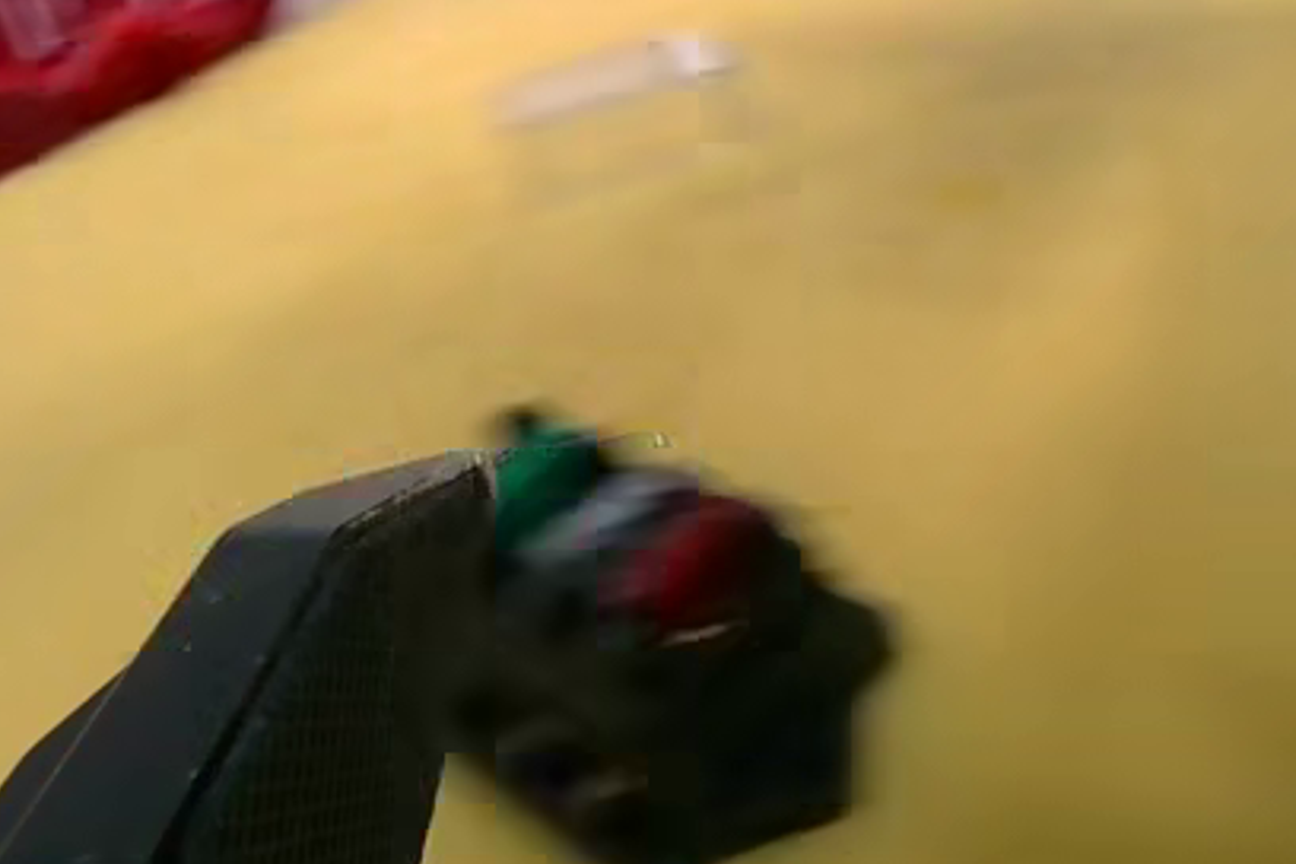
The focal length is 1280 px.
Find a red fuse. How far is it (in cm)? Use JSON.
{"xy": [690, 573], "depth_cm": 15.1}
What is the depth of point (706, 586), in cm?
15.2
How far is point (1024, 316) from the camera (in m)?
0.249
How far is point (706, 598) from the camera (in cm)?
15.2
